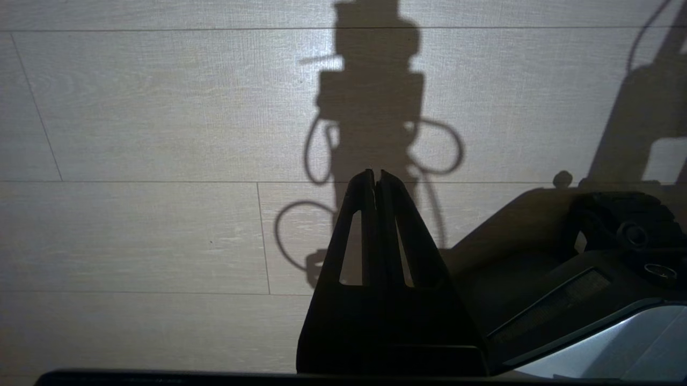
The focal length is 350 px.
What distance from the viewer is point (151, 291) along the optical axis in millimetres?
564

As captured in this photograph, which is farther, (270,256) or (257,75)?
(270,256)

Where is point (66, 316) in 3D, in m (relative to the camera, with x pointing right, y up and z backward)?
(-0.474, -0.205, -0.596)

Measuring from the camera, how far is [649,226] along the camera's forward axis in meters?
0.369

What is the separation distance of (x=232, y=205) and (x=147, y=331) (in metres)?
0.298

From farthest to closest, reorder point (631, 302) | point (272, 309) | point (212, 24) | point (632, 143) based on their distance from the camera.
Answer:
point (272, 309)
point (632, 143)
point (212, 24)
point (631, 302)

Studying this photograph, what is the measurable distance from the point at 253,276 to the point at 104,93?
319 millimetres

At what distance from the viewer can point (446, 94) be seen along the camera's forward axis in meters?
0.435

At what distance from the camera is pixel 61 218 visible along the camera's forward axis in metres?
0.520

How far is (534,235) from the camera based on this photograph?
505 mm

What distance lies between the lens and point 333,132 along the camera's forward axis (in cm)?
45.6

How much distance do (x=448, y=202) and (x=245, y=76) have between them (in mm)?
315

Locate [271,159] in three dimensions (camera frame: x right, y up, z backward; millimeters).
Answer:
(-97, 50, -472)

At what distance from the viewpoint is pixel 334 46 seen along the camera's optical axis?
0.418 m

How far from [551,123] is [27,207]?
746 millimetres

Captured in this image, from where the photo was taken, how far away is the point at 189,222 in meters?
0.512

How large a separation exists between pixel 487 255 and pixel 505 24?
0.309m

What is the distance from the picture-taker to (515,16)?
0.400m

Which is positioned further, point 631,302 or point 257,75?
point 257,75

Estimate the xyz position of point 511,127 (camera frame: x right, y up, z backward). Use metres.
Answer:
(0.214, 0.088, -0.449)

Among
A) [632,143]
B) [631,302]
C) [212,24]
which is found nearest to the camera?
[631,302]

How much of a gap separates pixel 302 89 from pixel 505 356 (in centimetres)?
36.2

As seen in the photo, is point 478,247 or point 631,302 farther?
point 478,247
